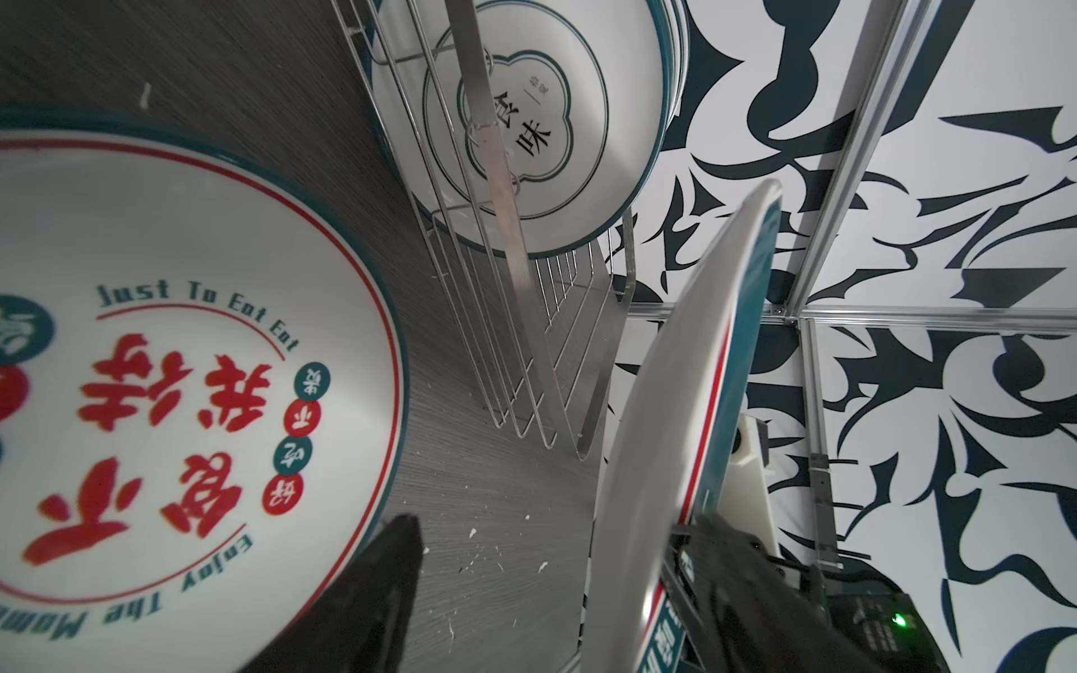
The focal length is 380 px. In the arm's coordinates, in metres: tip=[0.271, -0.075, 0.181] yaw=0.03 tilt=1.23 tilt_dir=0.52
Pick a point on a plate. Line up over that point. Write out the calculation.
Plate: pixel (203, 368)
Going straight down, the gripper lands at: (200, 459)
Offset right in the picture: about 0.001 m
Offset up in the picture: about 0.034 m
Picture right, in the arm's axes = (cos(yaw), sin(yaw)) = (cos(0.03), sin(0.03)) = (1.000, 0.030)
Picture up, in the arm's axes = (-sin(yaw), cos(yaw)) = (-0.030, 1.000)
Move = offset right * picture right + offset up * picture up = 0.001 * (1.000, 0.030) + 0.034 * (-0.030, 1.000) = (0.000, 0.034) m
New position = tip + move = (0.271, -0.075) + (0.000, 0.034) = (0.271, -0.041) m
Distance to move = sqrt(0.000^2 + 0.034^2) = 0.034 m
Already lined up (within 0.02 m)? 0.034 >= 0.02, so no
